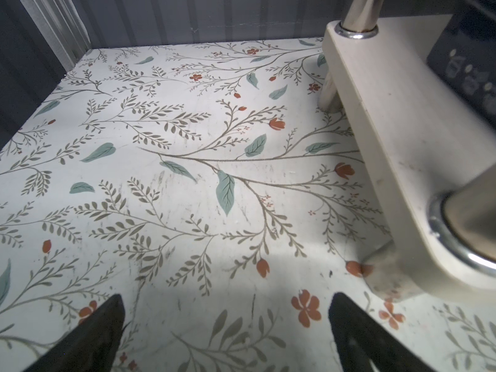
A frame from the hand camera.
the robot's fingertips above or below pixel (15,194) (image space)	Below.
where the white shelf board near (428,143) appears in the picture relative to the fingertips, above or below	Above.
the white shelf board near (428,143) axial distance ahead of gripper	3.1 cm.
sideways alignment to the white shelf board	Right 9.3 cm.
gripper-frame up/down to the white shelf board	Up 6.1 cm.
